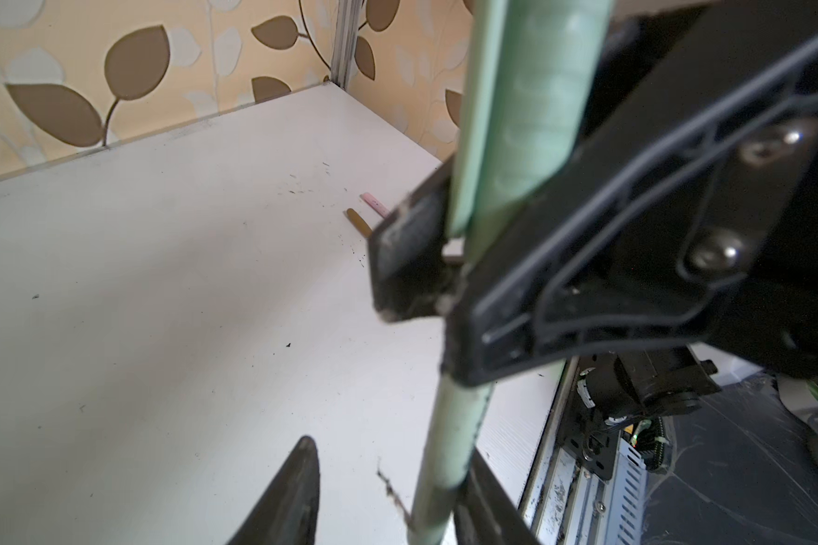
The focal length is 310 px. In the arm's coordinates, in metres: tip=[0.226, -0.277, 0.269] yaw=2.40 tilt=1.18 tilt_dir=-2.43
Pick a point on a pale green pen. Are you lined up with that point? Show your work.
Pale green pen: at (536, 41)
Spot straight below the gripper: (386, 453)
Error right in the image ≈ -0.004 m
Error up in the image ≈ 0.028 m
Image right, in the arm's axes = (cos(yaw), sin(yaw)) = (cos(2.40), sin(2.40)) = (-0.737, 0.675)
Image up, in the arm's axes = (-sin(yaw), cos(yaw)) = (-0.675, -0.737)
Move = error right * image right + error up * image up = -0.004 * (-0.737, 0.675) + 0.028 * (-0.675, -0.737) = (-0.016, -0.023) m
Target = tip + move = (0.226, -0.277) + (-0.016, -0.023) = (0.210, -0.300) m
Length of the move = sqrt((-0.016)^2 + (-0.023)^2) = 0.028 m
Lined up (within 0.02 m)? 0.028 >= 0.02, so no
